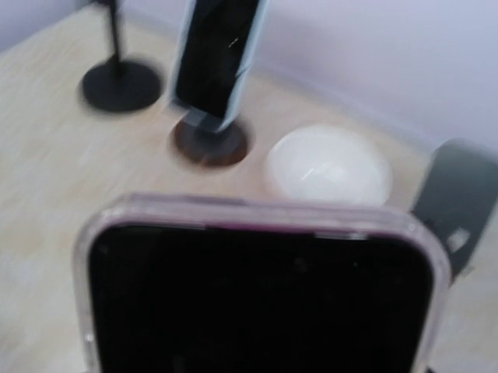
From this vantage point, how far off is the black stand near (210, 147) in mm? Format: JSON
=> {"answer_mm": 437}
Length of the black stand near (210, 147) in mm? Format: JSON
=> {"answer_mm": 91}
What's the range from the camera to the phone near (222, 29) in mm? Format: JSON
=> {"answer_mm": 350}
